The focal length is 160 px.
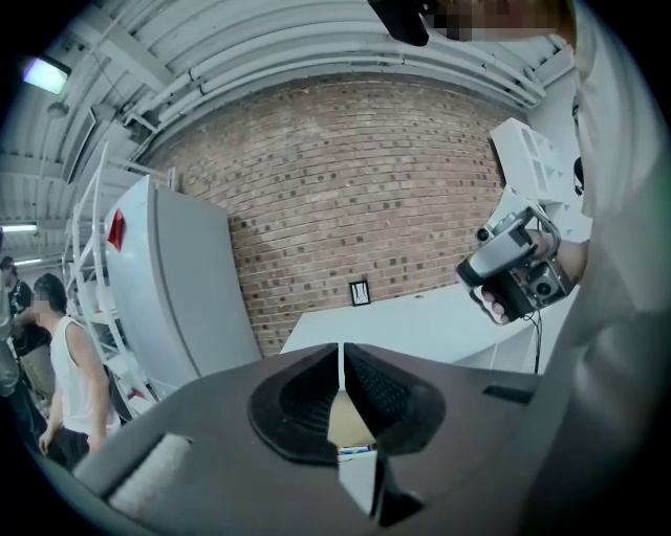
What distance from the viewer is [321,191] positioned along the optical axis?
92.0 cm

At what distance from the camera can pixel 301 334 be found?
731 millimetres

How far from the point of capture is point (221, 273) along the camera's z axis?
30.23 inches

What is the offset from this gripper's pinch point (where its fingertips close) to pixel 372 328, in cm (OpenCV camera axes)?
(15.2, 22.8, 57.1)

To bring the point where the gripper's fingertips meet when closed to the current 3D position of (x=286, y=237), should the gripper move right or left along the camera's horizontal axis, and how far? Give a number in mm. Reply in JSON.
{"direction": "left", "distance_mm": 324}

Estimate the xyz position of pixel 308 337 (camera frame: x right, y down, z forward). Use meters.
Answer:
(-0.133, 0.333, 0.693)

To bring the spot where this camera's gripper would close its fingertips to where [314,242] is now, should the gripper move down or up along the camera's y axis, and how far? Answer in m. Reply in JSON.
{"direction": "up", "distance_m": 0.201}

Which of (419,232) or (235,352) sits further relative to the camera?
(419,232)

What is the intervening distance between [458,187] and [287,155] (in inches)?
47.48

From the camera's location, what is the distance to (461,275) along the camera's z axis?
121 millimetres

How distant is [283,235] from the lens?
37.47 inches

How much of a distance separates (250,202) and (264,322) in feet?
2.72

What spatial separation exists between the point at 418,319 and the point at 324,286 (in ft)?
1.89

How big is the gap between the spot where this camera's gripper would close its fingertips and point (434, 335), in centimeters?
58.6

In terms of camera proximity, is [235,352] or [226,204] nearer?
[235,352]

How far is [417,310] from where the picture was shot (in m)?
0.75

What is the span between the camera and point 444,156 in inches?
34.59

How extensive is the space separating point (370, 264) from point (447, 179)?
2.710 ft

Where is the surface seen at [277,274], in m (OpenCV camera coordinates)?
(-0.387, 0.055, 0.982)

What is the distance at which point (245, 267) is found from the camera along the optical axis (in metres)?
0.98

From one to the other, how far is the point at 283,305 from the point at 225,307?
14.21 inches

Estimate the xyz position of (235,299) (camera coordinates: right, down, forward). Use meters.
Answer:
(-0.615, 0.203, 0.849)

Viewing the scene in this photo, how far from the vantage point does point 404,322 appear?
666mm

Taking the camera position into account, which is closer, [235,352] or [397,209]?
[235,352]

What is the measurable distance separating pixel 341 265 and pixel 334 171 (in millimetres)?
597
